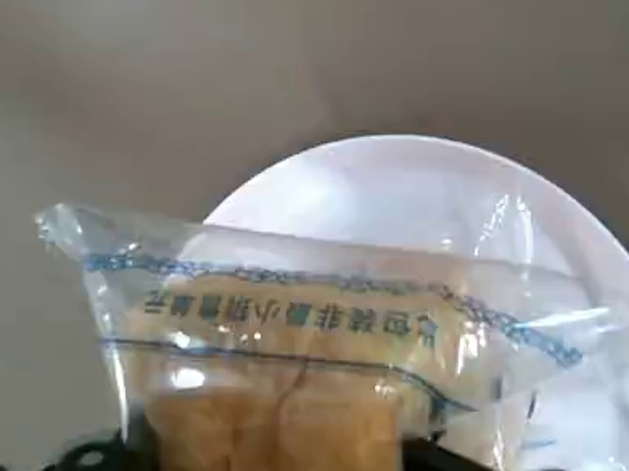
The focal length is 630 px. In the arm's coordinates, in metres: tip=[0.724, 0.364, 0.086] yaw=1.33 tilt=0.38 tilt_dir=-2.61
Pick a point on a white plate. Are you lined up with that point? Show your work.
White plate: at (438, 192)
Going straight down, the gripper lands at: (293, 388)
Error right in the picture: about 0.032 m
Error up in the picture: about 0.054 m
Picture right, in the arm's axes = (cos(yaw), sin(yaw)) = (cos(1.33), sin(1.33)) = (0.238, 0.971)
Picture up, in the arm's axes = (-sin(yaw), cos(yaw)) = (-0.971, 0.238)
Move = error right * picture right + error up * picture up = 0.032 * (0.238, 0.971) + 0.054 * (-0.971, 0.238) = (-0.045, 0.044) m
Target = tip + move = (0.724, 0.364) + (-0.045, 0.044) = (0.679, 0.408) m
Length of the move = sqrt((-0.045)^2 + 0.044^2) = 0.063 m
Lined up (within 0.02 m)? 0.063 >= 0.02, so no
